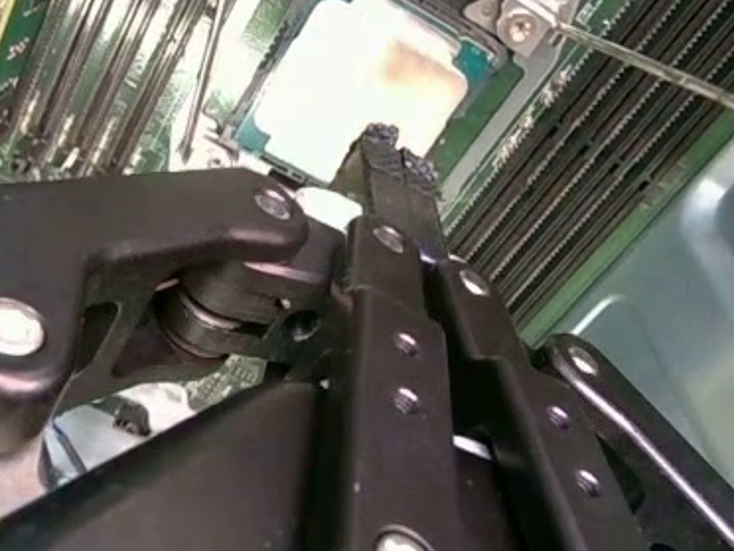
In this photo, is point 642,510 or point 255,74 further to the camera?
point 255,74

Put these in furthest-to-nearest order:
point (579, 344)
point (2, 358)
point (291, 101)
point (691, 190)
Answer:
point (691, 190) > point (291, 101) > point (579, 344) > point (2, 358)

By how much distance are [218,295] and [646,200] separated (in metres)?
0.150

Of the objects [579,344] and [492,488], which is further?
[579,344]

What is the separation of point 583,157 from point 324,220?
0.317ft

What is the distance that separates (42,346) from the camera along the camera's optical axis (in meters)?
0.069

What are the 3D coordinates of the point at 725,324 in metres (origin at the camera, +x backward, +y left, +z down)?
(-0.189, -0.084, 0.011)

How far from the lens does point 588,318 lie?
0.763ft

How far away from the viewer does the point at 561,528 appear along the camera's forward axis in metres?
0.079

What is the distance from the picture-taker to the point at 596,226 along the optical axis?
0.220 meters

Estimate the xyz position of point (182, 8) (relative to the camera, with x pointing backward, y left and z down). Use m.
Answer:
(-0.184, 0.044, -0.064)

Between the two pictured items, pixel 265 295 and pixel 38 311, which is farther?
pixel 265 295

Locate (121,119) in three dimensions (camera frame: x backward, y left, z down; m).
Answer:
(-0.199, 0.064, -0.041)

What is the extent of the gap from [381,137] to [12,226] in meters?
0.097

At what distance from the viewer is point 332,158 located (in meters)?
0.202

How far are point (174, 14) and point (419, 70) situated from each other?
0.061 metres

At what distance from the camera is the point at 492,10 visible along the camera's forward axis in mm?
187

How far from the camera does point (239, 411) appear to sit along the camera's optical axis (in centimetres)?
7.9

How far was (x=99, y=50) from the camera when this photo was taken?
0.616ft

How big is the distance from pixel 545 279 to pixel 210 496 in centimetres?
17.7

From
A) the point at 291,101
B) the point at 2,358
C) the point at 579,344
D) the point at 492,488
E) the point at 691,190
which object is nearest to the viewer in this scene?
the point at 2,358

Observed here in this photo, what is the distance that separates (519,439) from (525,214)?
134 mm

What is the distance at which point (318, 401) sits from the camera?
0.086 m
